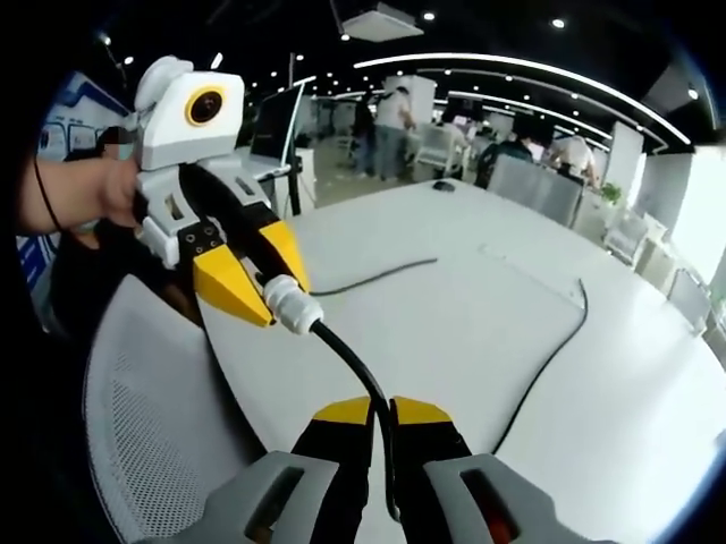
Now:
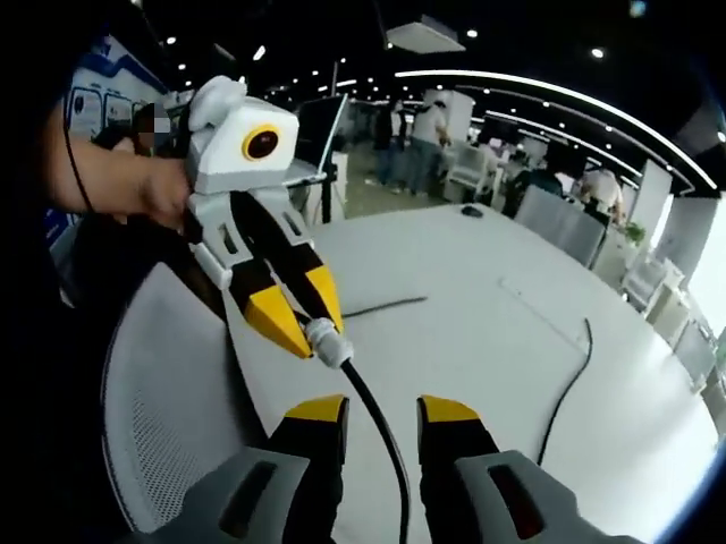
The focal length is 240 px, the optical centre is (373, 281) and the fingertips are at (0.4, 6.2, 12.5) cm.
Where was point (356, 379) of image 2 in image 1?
[336, 341]
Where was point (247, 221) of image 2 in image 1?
[196, 190]
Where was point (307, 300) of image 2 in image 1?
[264, 261]
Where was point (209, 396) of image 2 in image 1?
[194, 406]
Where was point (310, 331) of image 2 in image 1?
[268, 292]
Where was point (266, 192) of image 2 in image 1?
[216, 161]
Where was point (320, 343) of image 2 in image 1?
[281, 306]
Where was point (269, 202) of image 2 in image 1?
[220, 169]
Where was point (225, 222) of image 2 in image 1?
[172, 193]
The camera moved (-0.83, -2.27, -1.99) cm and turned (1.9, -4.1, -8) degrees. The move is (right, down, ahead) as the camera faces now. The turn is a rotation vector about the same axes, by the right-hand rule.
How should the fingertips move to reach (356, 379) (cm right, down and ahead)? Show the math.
Match in image 1: (336, 341)
Lens distortion: too large to triangulate
Depth ≈ 12.8 cm
Right of the camera ≈ -1.0 cm
Down from the camera ≈ 5.5 cm
From the fingertips = (right, down, depth) - fingertips = (-1.0, 5.5, 12.8) - (0.4, 6.2, 12.5) = (-1.4, -0.7, 0.3) cm
Between the fingers? yes
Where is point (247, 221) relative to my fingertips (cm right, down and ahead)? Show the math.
Match in image 1: (196, 190)
Lens distortion: too large to triangulate
Depth ≈ 16.5 cm
Right of the camera ≈ -9.8 cm
Down from the camera ≈ -4.7 cm
From the fingertips = (right, down, depth) - fingertips = (-9.8, -4.7, 16.5) - (0.4, 6.2, 12.5) = (-10.2, -10.9, 4.0) cm
Between the fingers? no
